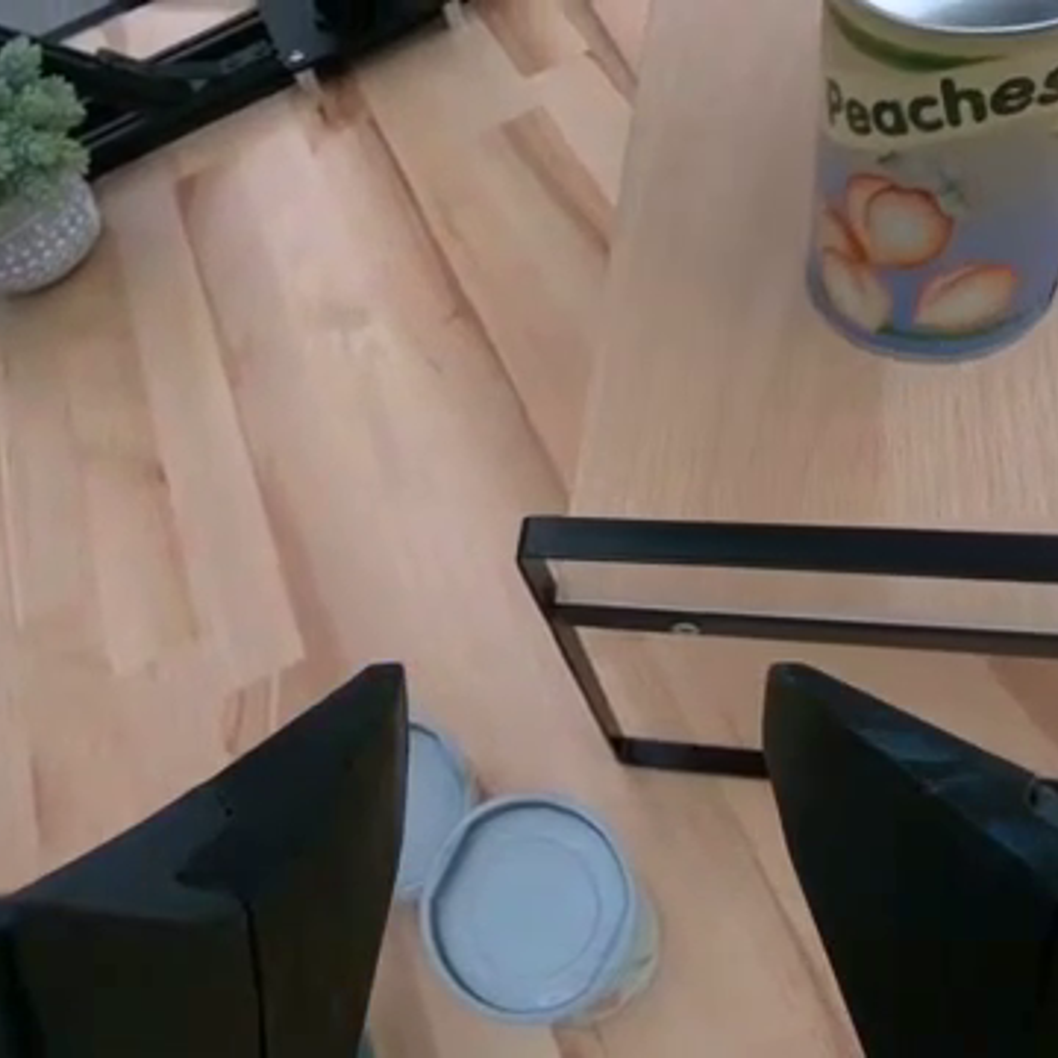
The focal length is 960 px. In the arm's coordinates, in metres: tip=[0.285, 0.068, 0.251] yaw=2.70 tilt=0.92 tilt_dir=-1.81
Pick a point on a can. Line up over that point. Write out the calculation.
Can: at (977, 89)
Spot straight below the gripper: (735, 964)
Error right in the image ≈ 0.077 m
Error up in the image ≈ 0.136 m
Image right, in the arm's axes = (cos(yaw), sin(yaw)) = (cos(2.70), sin(2.70)) = (-0.904, 0.427)
Image up, in the arm's axes = (-sin(yaw), cos(yaw)) = (-0.427, -0.904)
Move = error right × image right + error up × image up = 0.077 × (-0.904, 0.427) + 0.136 × (-0.427, -0.904) = (-0.128, -0.090) m
New position = tip + move = (0.285, 0.068) + (-0.128, -0.090) = (0.157, -0.022) m
Length of the move = √((-0.128)² + (-0.090)²) = 0.156 m
Already lined up (within 0.02 m)? 0.156 ≥ 0.02, so no
